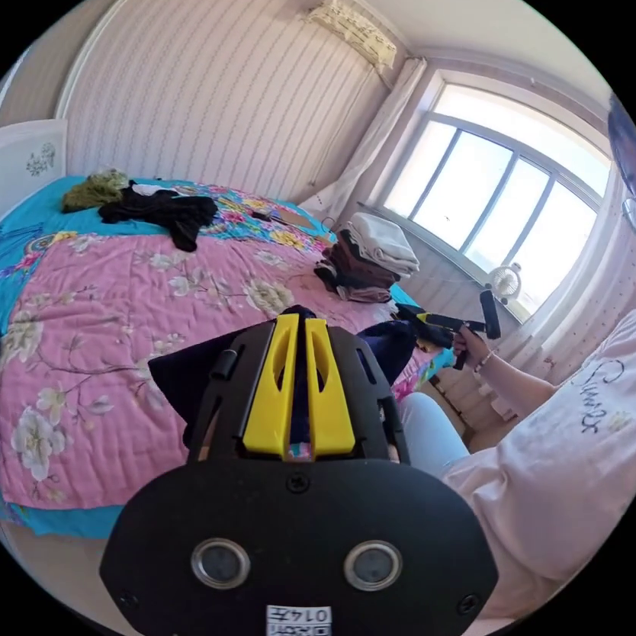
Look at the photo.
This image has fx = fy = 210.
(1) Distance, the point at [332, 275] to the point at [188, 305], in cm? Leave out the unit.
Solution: 67.2
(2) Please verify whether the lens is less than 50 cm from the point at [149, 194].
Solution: No
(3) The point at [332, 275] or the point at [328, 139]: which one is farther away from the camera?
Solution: point at [328, 139]
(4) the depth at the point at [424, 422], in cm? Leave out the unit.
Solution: 57.1
